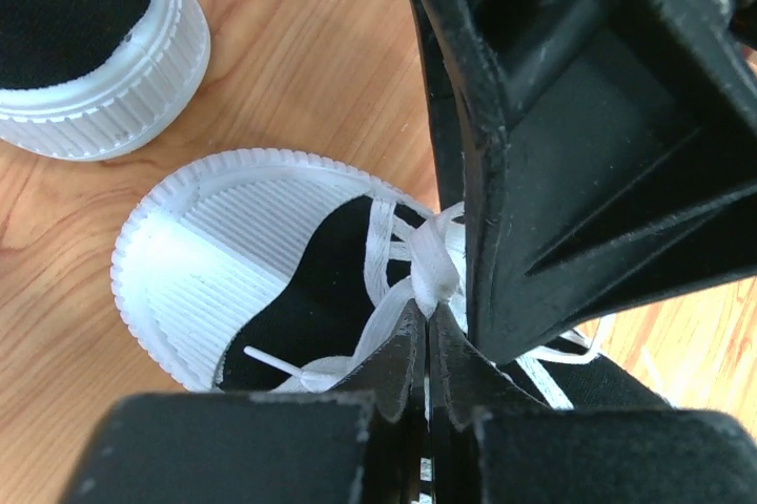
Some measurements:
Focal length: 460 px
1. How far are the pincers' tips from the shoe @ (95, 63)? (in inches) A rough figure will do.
Straight-line range from the fingertips to the shoe @ (95, 63): 4 in.
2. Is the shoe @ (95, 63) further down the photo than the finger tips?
No.
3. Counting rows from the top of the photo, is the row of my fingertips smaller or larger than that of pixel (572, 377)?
The row number is smaller for the fingertips.
